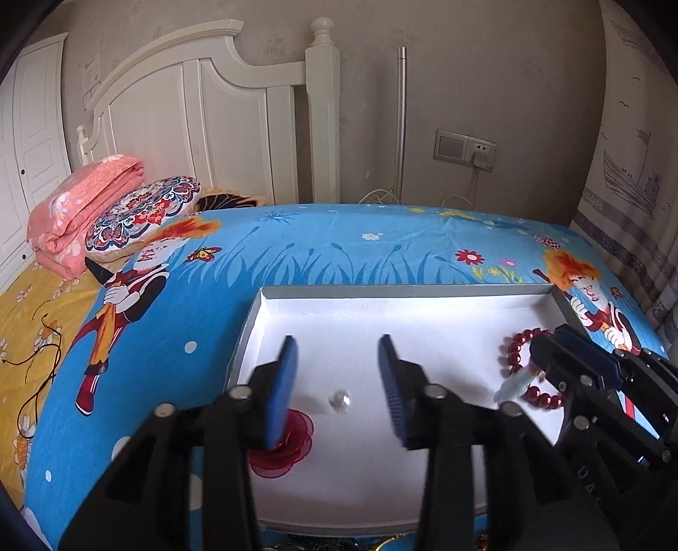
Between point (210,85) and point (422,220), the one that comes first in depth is point (422,220).
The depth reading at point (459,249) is 30.9 centimeters.
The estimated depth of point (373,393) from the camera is 16.6 centimeters.
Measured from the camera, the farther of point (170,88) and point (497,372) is point (170,88).
